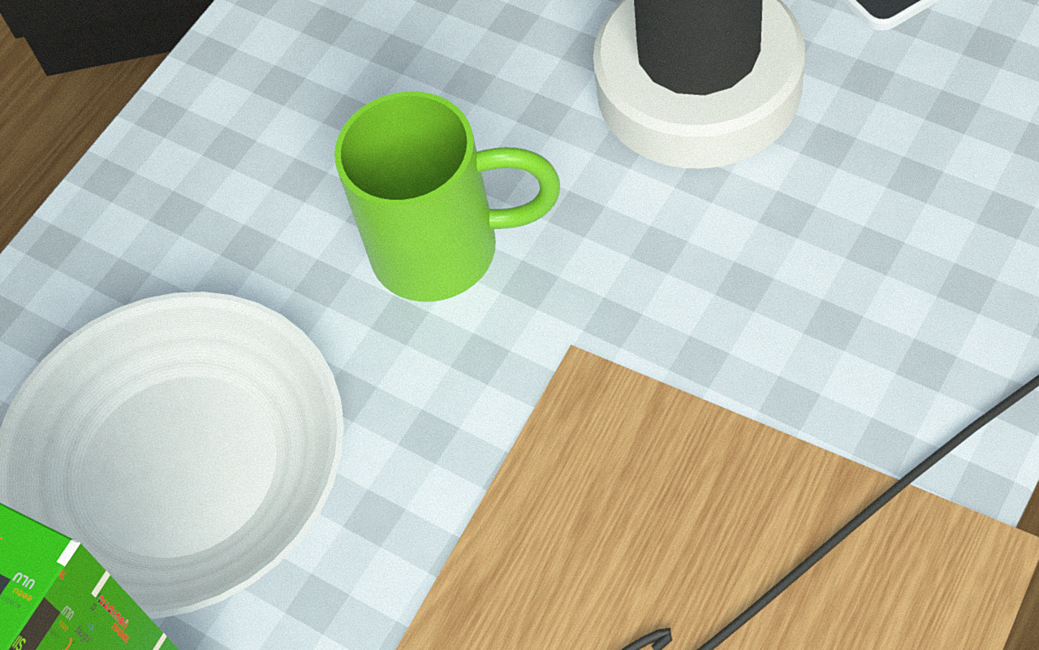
Operator: camera to the mug at (438, 223) distance pls
Measure in centimetres.
Robot: approx. 72.5 cm
Operator: Compute the depth of the spot at (252, 384) in camera coordinates. Measure in centimetres.
Robot: approx. 76.0 cm
Operator: Can you measure the spot at (139, 370) to the plate at (177, 444)? Measure in centimetres.
Robot: approx. 4.6 cm
Operator: Distance of the plate at (177, 444) from the lens? Measure in centimetres.
Robot: approx. 75.0 cm
Operator: How far back from the lens is the spot at (752, 136)? Measure in centimetres.
Robot: approx. 78.4 cm
